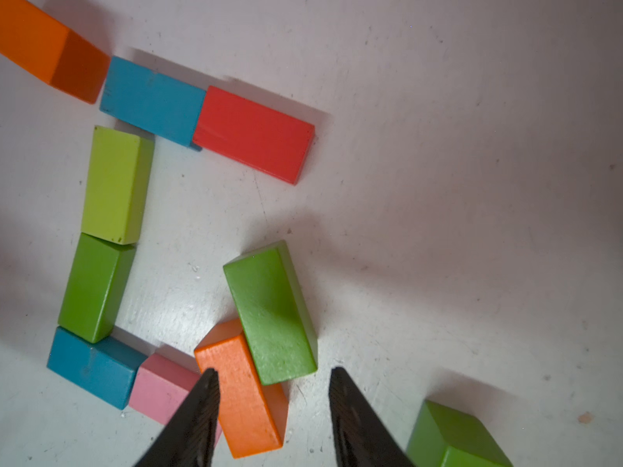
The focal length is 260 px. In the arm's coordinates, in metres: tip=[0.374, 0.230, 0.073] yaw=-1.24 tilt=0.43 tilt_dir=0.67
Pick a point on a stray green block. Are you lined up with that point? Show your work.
Stray green block: pixel (268, 311)
Where the gripper would land: (288, 340)
Offset right in the image ~ -0.010 m
Offset up in the image ~ 0.013 m
Image right, in the arm's axes = (cos(yaw), sin(yaw)) = (cos(-1.24), sin(-1.24)) = (0.325, -0.946)
Image up, in the arm's axes = (-sin(yaw), cos(yaw)) = (0.946, 0.325)
Move = offset right * image right + offset up * image up = -0.010 * (0.325, -0.946) + 0.013 * (0.946, 0.325) = (0.009, 0.014) m
New position = tip + move = (0.374, 0.230) + (0.009, 0.014) = (0.383, 0.244) m
Length of the move = sqrt(0.009**2 + 0.014**2) = 0.017 m
Lined up (within 0.02 m)? 0.017 < 0.02, so yes
